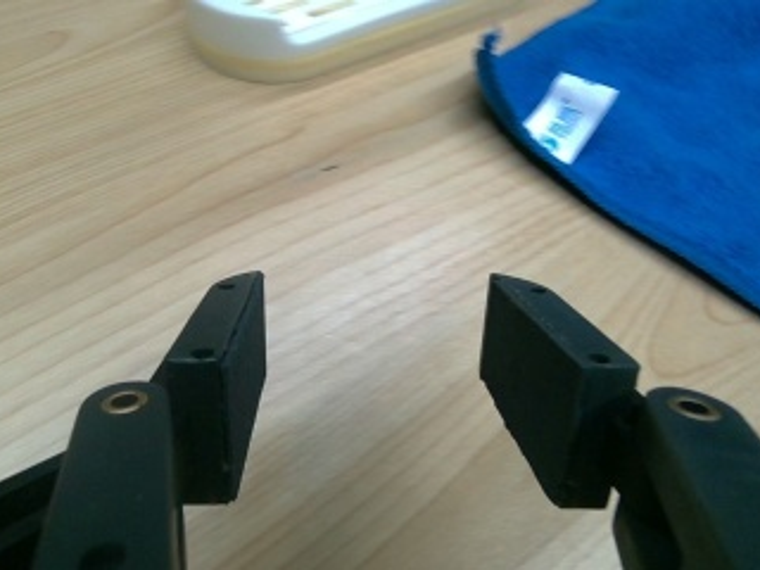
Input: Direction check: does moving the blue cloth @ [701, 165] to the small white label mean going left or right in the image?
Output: left
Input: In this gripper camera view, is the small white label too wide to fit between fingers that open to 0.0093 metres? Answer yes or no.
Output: yes
